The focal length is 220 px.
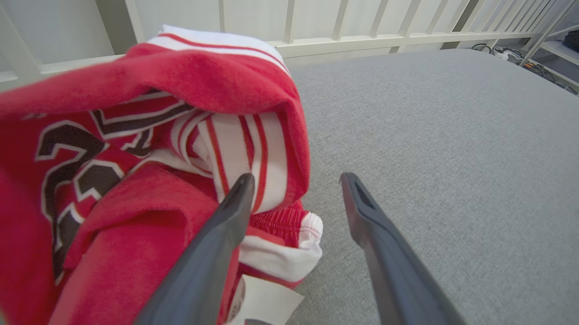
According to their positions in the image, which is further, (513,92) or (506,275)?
(513,92)

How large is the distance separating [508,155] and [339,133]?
0.636 feet

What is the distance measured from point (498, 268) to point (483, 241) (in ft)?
0.067

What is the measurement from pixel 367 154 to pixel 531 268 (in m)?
0.148

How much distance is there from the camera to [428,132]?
0.798 feet

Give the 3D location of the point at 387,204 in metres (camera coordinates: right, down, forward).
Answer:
(0.078, 0.034, 0.176)

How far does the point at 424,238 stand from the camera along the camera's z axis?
16.0 cm

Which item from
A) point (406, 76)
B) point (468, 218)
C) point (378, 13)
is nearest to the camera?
point (468, 218)

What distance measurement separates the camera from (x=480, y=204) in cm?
18.6

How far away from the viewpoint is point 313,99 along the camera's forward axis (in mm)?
253

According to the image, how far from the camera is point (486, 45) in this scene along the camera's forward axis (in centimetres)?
149.2

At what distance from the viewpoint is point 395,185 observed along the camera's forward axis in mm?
189

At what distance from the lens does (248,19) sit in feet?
2.001

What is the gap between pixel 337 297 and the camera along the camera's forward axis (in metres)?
0.131

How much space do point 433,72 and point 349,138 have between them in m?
0.241

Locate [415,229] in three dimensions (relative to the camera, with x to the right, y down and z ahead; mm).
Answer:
(95, 51, 164)

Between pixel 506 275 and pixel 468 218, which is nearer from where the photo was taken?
pixel 506 275

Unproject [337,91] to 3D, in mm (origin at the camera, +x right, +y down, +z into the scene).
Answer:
(59, -86, 271)

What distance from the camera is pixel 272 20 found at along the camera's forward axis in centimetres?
63.0

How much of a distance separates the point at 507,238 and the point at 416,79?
9.40 inches

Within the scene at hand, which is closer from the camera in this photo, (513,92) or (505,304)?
(505,304)

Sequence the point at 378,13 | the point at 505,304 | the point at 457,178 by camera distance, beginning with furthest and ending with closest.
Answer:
1. the point at 378,13
2. the point at 457,178
3. the point at 505,304

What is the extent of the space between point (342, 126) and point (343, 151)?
3.6 cm
